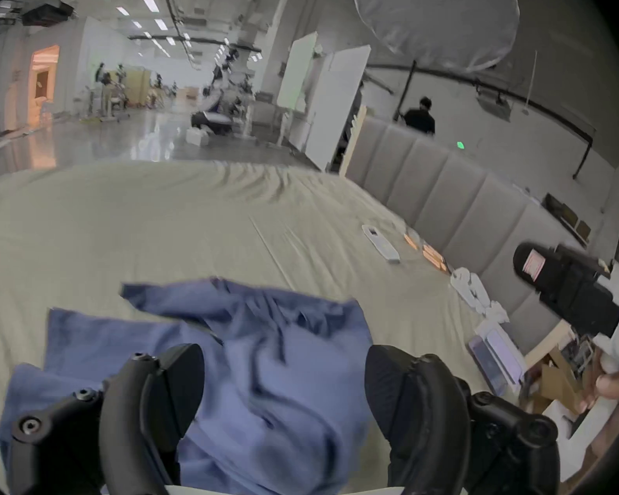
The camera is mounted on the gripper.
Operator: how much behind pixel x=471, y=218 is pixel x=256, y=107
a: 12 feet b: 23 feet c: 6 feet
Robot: a
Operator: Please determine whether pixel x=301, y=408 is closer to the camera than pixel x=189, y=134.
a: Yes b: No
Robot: a
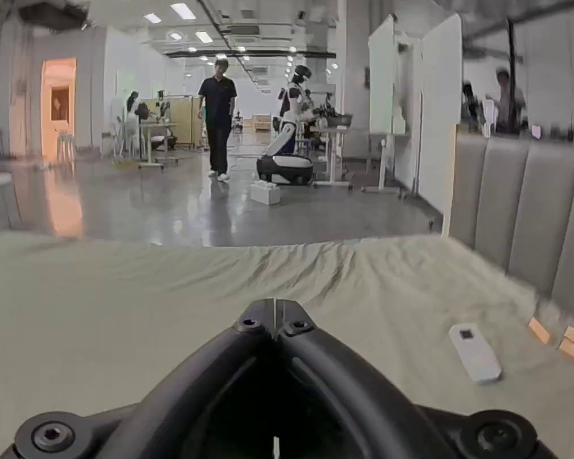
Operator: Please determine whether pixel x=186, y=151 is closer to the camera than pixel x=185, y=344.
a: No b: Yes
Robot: a
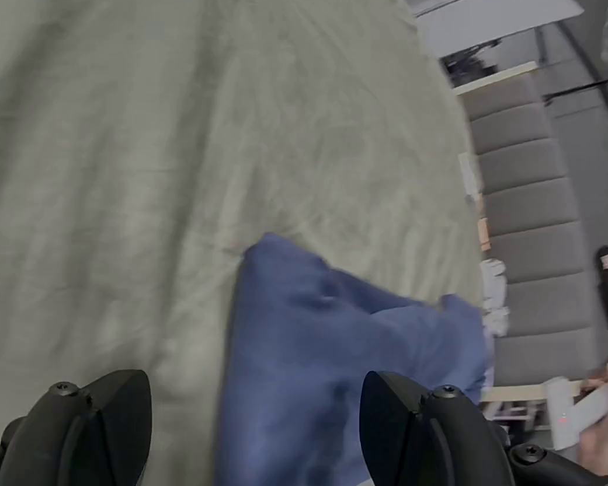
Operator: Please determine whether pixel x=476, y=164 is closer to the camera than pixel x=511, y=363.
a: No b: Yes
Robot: a
